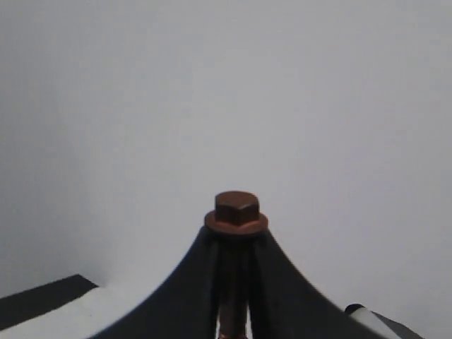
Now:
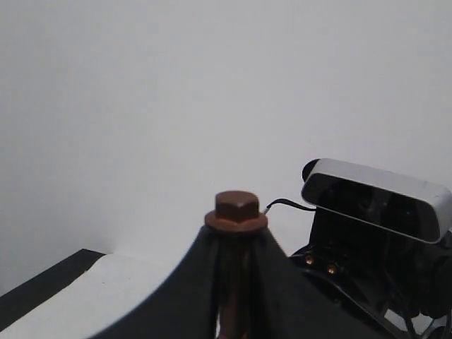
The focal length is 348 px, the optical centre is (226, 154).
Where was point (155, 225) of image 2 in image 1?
[154, 271]
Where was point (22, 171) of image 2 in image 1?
[49, 186]
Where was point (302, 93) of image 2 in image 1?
[325, 187]
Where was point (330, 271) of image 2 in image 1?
moved
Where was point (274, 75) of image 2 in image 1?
[304, 164]
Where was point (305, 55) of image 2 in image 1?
[335, 154]
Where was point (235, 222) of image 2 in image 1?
moved
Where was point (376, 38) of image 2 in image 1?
[401, 158]
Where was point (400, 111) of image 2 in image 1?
[412, 228]
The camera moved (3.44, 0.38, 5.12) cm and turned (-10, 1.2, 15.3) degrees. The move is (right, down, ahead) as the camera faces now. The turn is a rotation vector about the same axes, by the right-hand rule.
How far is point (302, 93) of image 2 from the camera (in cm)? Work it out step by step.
In image 1: (325, 187)
Lens distortion: small
With the camera's turn undone = (325, 187) rotated by (10, -1.2, -15.3) degrees = (315, 100)
Shift in x = 315 - 302 = 13 px
Pixels from centre = 315 - 226 = 89 px
Depth = (focal length × move right - pixels from centre × move ahead) / shift = (348 × 3.44 - 89 × 5.12) / 13 = (1197.12 - 455.68) / 13 = 741.44 / 13 = 57.0 cm
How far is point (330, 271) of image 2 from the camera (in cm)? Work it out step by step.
In image 1: it moved, so can't triangulate
Depth by eye ≈ 18.1 cm
